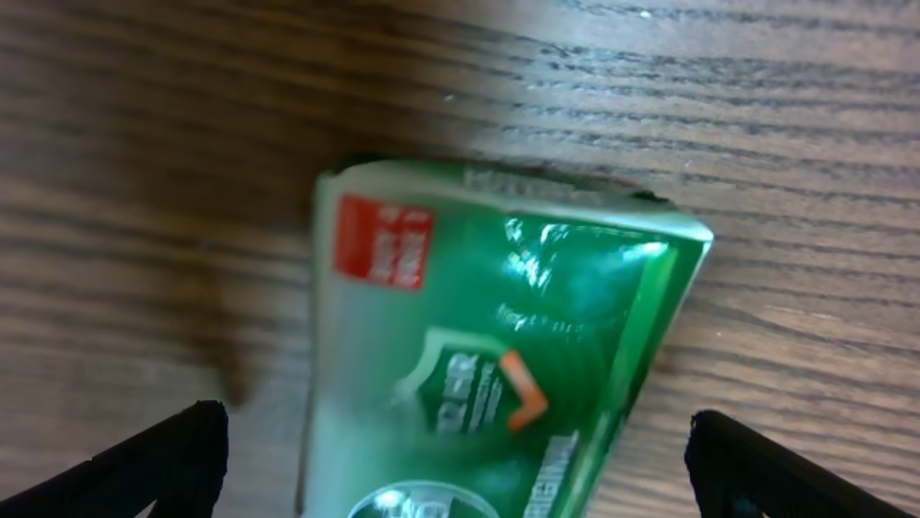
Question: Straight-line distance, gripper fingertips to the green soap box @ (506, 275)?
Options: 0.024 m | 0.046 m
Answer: 0.046 m

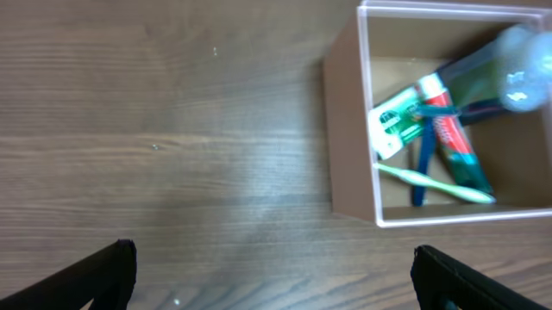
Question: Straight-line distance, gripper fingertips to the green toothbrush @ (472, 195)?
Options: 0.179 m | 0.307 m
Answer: 0.307 m

